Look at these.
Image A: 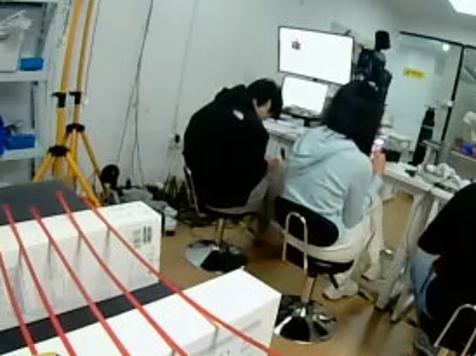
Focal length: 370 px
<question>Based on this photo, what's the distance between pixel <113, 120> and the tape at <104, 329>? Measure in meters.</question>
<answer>2.60 m</answer>
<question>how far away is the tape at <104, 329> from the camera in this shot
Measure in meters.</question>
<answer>0.27 m</answer>
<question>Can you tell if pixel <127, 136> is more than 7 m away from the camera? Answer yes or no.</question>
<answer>no</answer>
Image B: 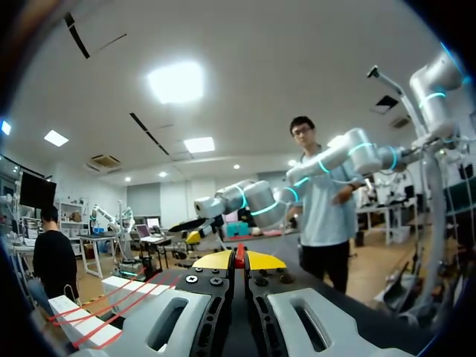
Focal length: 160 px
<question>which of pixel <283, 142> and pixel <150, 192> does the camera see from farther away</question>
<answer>pixel <150, 192></answer>
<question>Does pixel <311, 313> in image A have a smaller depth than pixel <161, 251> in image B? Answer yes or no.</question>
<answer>yes</answer>
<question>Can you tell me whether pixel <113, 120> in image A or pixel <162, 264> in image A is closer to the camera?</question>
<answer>pixel <162, 264> in image A</answer>
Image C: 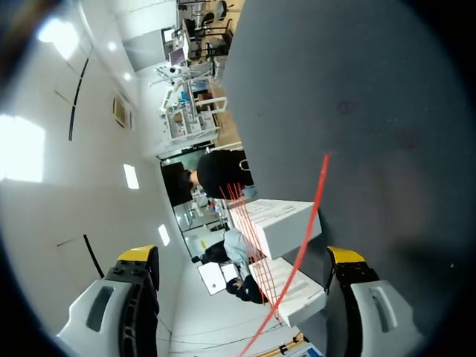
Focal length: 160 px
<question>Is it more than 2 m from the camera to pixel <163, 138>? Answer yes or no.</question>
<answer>yes</answer>
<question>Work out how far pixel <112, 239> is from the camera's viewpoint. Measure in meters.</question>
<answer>1.76 m</answer>
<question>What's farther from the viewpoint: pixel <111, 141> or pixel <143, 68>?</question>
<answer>pixel <143, 68></answer>
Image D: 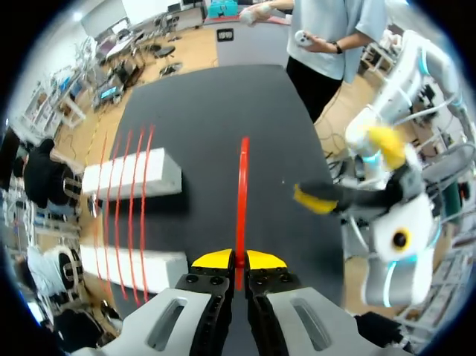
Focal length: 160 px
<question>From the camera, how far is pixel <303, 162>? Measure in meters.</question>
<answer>0.40 m</answer>
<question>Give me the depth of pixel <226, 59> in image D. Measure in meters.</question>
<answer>1.25 m</answer>
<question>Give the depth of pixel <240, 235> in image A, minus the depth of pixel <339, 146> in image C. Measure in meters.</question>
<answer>2.39 m</answer>
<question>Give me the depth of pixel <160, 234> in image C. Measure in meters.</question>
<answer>4.00 m</answer>
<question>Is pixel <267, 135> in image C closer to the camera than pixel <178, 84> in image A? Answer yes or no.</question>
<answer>yes</answer>
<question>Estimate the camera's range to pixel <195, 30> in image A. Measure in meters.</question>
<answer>2.90 m</answer>
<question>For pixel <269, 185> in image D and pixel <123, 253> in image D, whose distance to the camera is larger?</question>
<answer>pixel <269, 185> in image D</answer>
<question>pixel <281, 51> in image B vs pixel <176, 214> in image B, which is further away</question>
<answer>pixel <176, 214> in image B</answer>
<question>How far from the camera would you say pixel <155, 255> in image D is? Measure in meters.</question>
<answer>0.28 m</answer>
